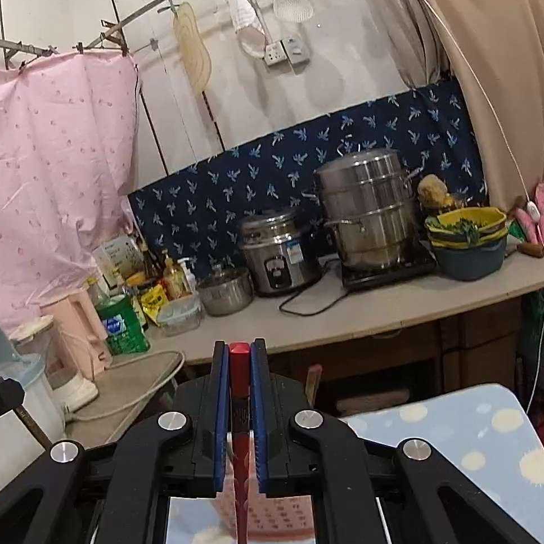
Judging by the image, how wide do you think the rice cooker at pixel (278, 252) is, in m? approximately 0.193 metres
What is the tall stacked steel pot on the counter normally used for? Steaming food
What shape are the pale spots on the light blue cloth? The spots are roughly round.
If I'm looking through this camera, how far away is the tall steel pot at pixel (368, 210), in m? approximately 0.886 metres
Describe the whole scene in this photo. This is a home kitchen area with a long counter holding a rice cooker, a stacked steel pot, a smaller pot and a group of bottles. A dark blue patterned cloth covers the lower wall, and a pink cloth hangs on the left. In front, gripper jaws hold a thin red object above a table with a spotted light blue cloth.
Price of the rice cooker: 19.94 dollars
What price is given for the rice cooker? 19.94 dollars
